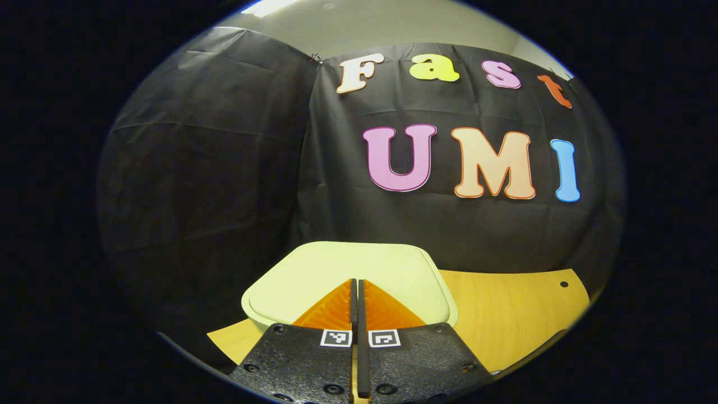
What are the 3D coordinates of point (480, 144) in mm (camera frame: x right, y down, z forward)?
(444, -246, 502)

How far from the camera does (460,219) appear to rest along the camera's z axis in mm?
575

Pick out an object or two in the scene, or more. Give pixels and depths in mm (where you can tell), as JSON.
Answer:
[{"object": "bare wooden table", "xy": [515, 314]}, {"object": "bin lid", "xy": [336, 269], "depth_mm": 194}]

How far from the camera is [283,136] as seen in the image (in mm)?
683

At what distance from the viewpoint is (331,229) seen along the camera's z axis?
842mm

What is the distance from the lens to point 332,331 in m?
0.065

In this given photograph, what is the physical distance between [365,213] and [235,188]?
527 millimetres

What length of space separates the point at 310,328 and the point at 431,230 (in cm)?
64.2

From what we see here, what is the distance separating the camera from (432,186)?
0.609 metres

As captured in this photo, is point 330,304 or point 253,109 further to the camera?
point 253,109

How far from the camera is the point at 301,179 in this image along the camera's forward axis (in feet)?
2.762

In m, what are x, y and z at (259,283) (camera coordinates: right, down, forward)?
(-0.102, 0.093, 0.145)

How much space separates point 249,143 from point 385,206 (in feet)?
1.957

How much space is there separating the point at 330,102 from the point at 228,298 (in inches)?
43.54

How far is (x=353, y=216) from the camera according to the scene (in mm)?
774

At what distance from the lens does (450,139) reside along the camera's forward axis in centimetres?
55.3

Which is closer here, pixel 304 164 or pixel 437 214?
pixel 437 214

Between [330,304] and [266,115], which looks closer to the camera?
[330,304]
